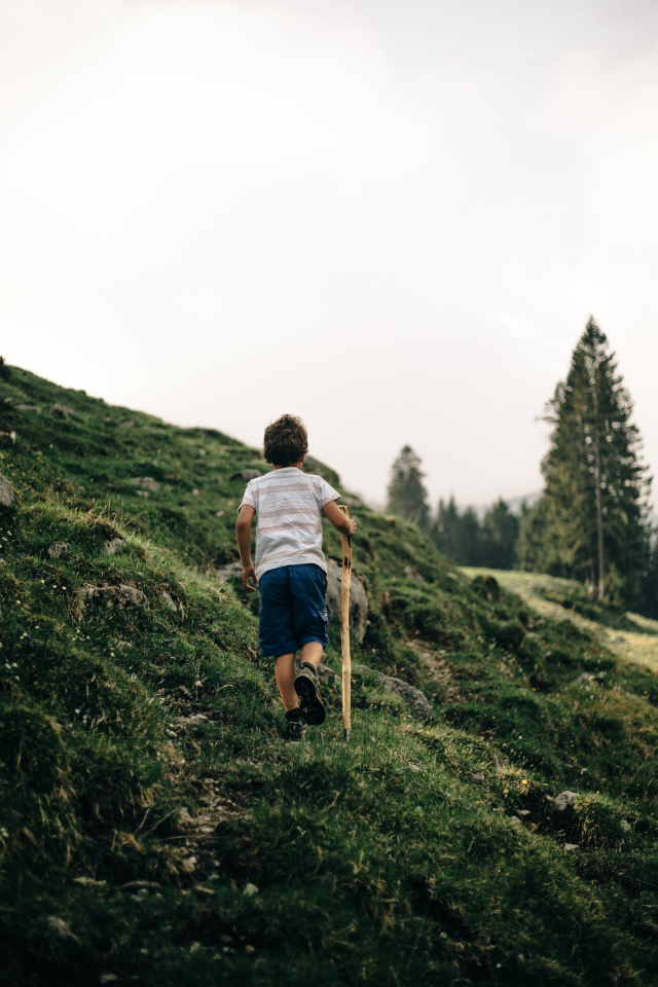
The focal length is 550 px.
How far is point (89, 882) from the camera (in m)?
3.162
